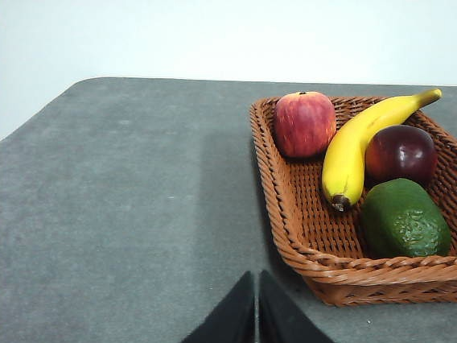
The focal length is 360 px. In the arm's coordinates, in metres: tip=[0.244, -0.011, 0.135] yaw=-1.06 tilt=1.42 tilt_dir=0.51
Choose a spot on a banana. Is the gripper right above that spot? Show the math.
Banana: at (357, 145)
Where the gripper would land: below the picture
Offset right in the picture ~ 0.098 m
Offset up in the picture ~ 0.244 m
Picture right, in the arm's axes = (cos(yaw), sin(yaw)) = (cos(-1.06), sin(-1.06)) = (0.489, -0.872)
Picture up, in the arm's axes = (-sin(yaw), cos(yaw)) = (0.872, 0.489)
Move = offset right * picture right + offset up * picture up = 0.098 * (0.489, -0.872) + 0.244 * (0.872, 0.489) = (0.261, 0.034) m
Goal = tip + move = (0.244, -0.011) + (0.261, 0.034) = (0.505, 0.023) m
Length of the move = sqrt(0.261**2 + 0.034**2) = 0.263 m
Lined up (within 0.02 m)? 0.263 >= 0.02, so no
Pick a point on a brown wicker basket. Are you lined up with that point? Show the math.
Brown wicker basket: at (380, 274)
Where the gripper would land: below the picture
Offset right in the picture ~ 0.069 m
Offset up in the picture ~ 0.064 m
Picture right, in the arm's axes = (cos(yaw), sin(yaw)) = (cos(-1.06), sin(-1.06)) = (0.489, -0.872)
Picture up, in the arm's axes = (-sin(yaw), cos(yaw)) = (0.872, 0.489)
Move = offset right * picture right + offset up * picture up = 0.069 * (0.489, -0.872) + 0.064 * (0.872, 0.489) = (0.090, -0.029) m
Goal = tip + move = (0.244, -0.011) + (0.090, -0.029) = (0.334, -0.040) m
Length of the move = sqrt(0.090**2 + (-0.029)**2) = 0.095 m
Lined up (within 0.02 m)? 0.095 >= 0.02, so no
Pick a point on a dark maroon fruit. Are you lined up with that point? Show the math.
Dark maroon fruit: at (401, 153)
Where the gripper would land: below the picture
Offset right in the picture ~ 0.128 m
Offset up in the picture ~ 0.210 m
Picture right, in the arm's axes = (cos(yaw), sin(yaw)) = (cos(-1.06), sin(-1.06)) = (0.489, -0.872)
Picture up, in the arm's axes = (-sin(yaw), cos(yaw)) = (0.872, 0.489)
Move = offset right * picture right + offset up * picture up = 0.128 * (0.489, -0.872) + 0.210 * (0.872, 0.489) = (0.246, -0.009) m
Goal = tip + move = (0.244, -0.011) + (0.246, -0.009) = (0.490, -0.020) m
Length of the move = sqrt(0.246**2 + (-0.009)**2) = 0.246 m
Lined up (within 0.02 m)? 0.246 >= 0.02, so no
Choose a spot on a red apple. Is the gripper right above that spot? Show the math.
Red apple: at (304, 122)
Where the gripper would land: below the picture
Offset right in the picture ~ 0.048 m
Offset up in the picture ~ 0.268 m
Picture right, in the arm's axes = (cos(yaw), sin(yaw)) = (cos(-1.06), sin(-1.06)) = (0.489, -0.872)
Picture up, in the arm's axes = (-sin(yaw), cos(yaw)) = (0.872, 0.489)
Move = offset right * picture right + offset up * picture up = 0.048 * (0.489, -0.872) + 0.268 * (0.872, 0.489) = (0.257, 0.089) m
Goal = tip + move = (0.244, -0.011) + (0.257, 0.089) = (0.501, 0.078) m
Length of the move = sqrt(0.257**2 + 0.089**2) = 0.272 m
Lined up (within 0.02 m)? 0.272 >= 0.02, so no
